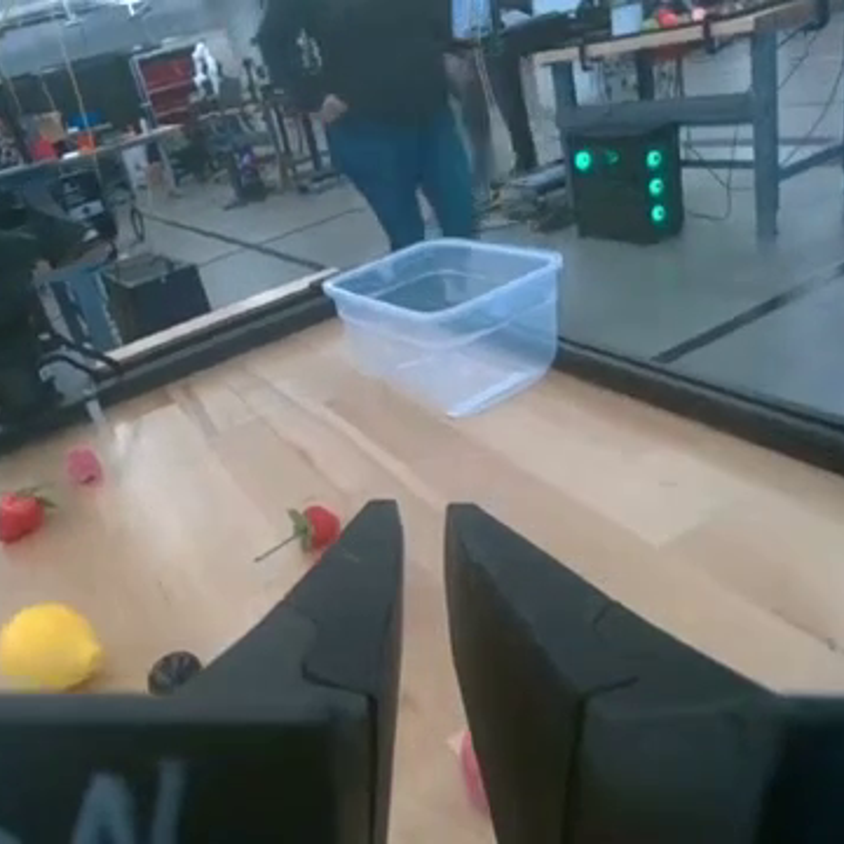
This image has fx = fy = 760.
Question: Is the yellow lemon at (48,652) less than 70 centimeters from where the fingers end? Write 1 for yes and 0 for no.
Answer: 1

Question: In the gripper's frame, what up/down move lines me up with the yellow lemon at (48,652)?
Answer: down by 18.3 centimeters

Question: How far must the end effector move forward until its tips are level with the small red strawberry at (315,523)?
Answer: 31.1 centimeters

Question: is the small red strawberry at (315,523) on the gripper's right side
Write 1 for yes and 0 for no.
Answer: 0

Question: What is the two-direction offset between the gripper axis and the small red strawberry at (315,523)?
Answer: left by 4.1 centimeters; down by 16.3 centimeters

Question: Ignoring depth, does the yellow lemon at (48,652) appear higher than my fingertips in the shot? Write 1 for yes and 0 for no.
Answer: 0

